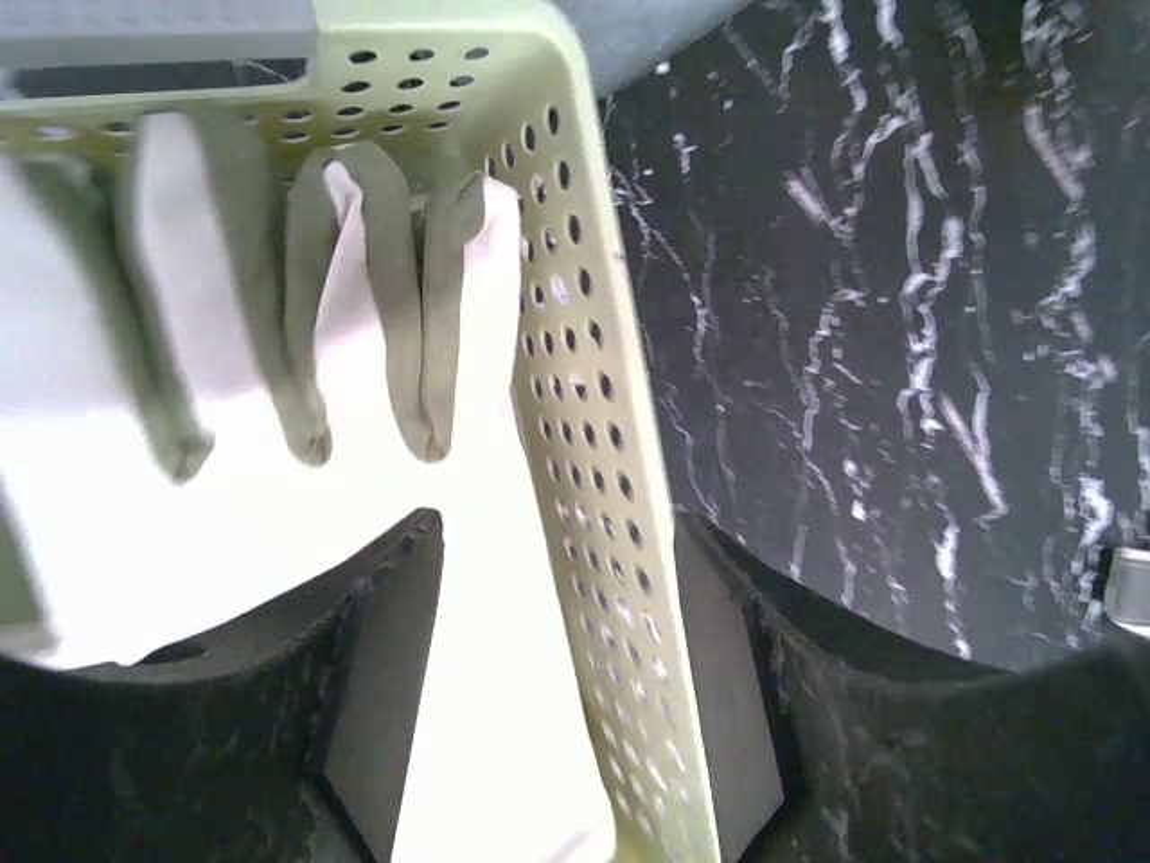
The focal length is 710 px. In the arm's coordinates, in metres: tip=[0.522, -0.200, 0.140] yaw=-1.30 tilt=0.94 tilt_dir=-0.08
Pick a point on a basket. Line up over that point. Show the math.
Basket: at (464, 85)
Going straight down, the gripper lands at: (461, 497)
Error right in the image ≈ -0.006 m
Error up in the image ≈ 0.114 m
Image right, in the arm's axes = (cos(yaw), sin(yaw)) = (cos(-1.30), sin(-1.30)) = (0.267, -0.964)
Image up, in the arm's axes = (-sin(yaw), cos(yaw)) = (0.964, 0.267)
Move = error right * image right + error up * image up = -0.006 * (0.267, -0.964) + 0.114 * (0.964, 0.267) = (0.108, 0.036) m
Goal = tip + move = (0.522, -0.200) + (0.108, 0.036) = (0.630, -0.164) m
Distance to move = sqrt(0.108^2 + 0.036^2) = 0.114 m
Lined up already (within 0.02 m)? 0.114 >= 0.02, so no
